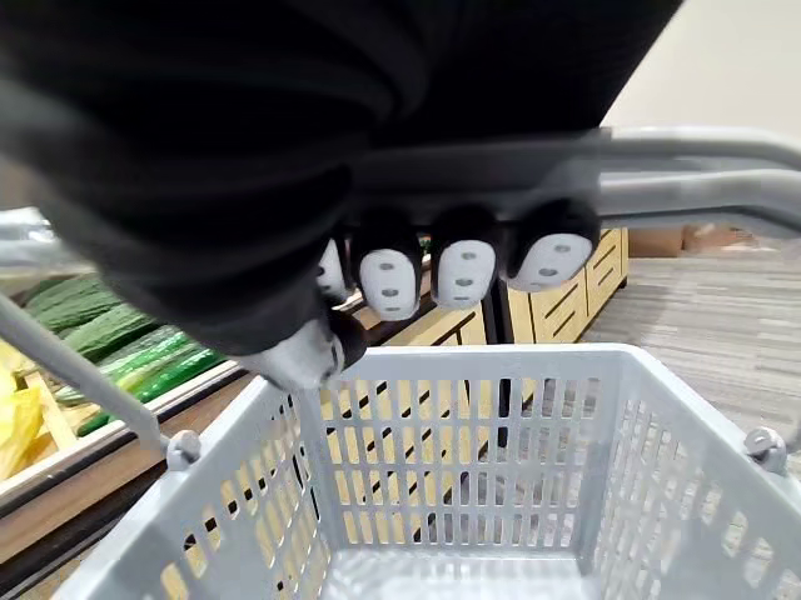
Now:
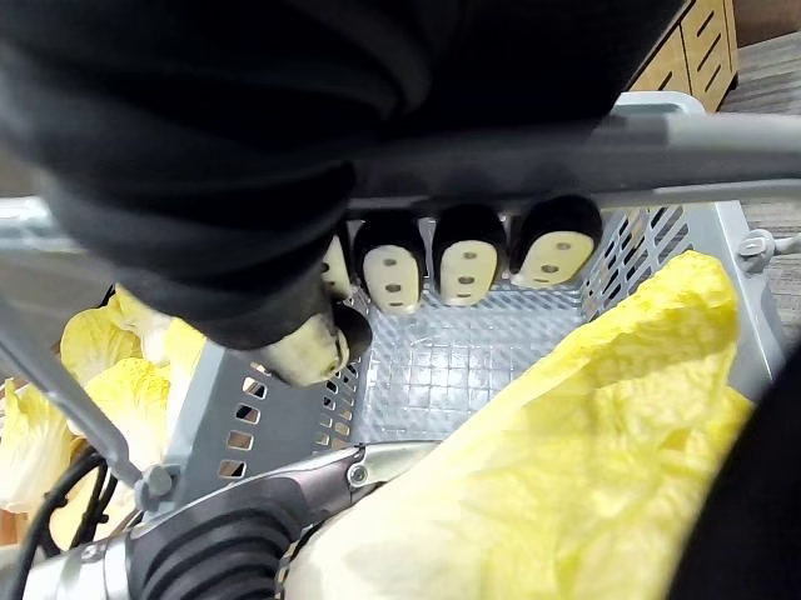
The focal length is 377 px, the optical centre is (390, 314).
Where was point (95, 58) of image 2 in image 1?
on the gripper
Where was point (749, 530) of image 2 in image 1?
out of view
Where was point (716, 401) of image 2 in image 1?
out of view
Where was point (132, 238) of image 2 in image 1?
on the gripper
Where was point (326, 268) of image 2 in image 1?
on the gripper
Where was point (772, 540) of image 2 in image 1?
out of view
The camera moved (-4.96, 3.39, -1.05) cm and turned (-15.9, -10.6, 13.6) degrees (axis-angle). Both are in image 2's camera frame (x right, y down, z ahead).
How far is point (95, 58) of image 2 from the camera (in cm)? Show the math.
In image 1: it moves with the camera, so can't triangulate
Depth ≈ 3.5 cm
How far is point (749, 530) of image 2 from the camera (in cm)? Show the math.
In image 1: out of view, so can't triangulate
Depth ≈ 11.8 cm
